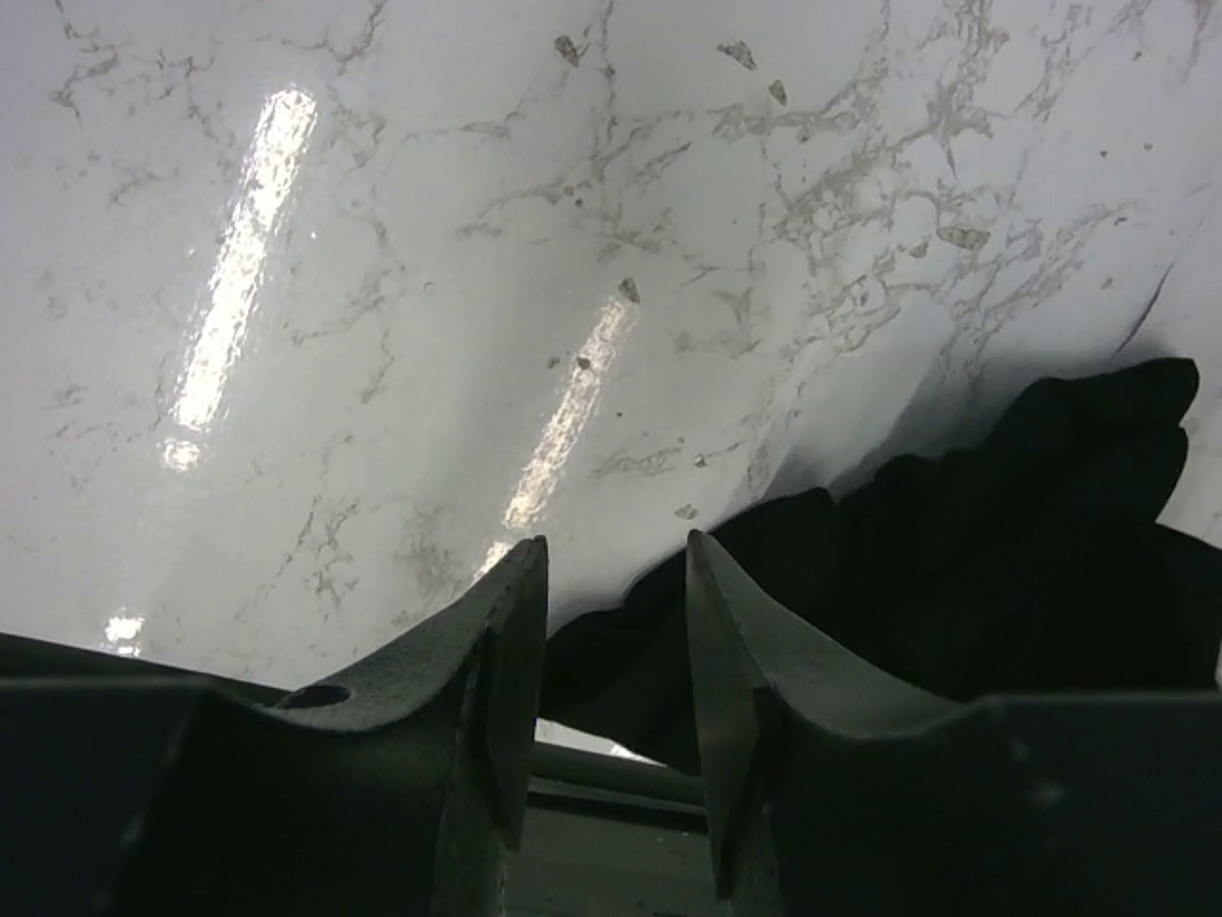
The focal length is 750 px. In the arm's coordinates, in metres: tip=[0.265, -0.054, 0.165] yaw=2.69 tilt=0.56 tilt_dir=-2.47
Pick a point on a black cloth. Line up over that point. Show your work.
Black cloth: pixel (1003, 564)
Going straight down, the gripper lands at: (512, 365)
Gap right in the picture: about 0.198 m
Gap up in the picture: about -0.088 m
Picture right, in the arm's axes = (cos(yaw), sin(yaw)) = (cos(2.69), sin(2.69)) = (-0.900, 0.436)
Picture up, in the arm's axes = (-sin(yaw), cos(yaw)) = (-0.436, -0.900)
Move = gap right * picture right + gap up * picture up = 0.198 * (-0.900, 0.436) + (-0.088) * (-0.436, -0.900) = (-0.140, 0.166) m
Target = tip + move = (0.265, -0.054) + (-0.140, 0.166) = (0.125, 0.112) m
Distance to move = sqrt((-0.140)^2 + 0.166^2) = 0.217 m
Lined up before the move (within 0.02 m)? 0.217 >= 0.02, so no
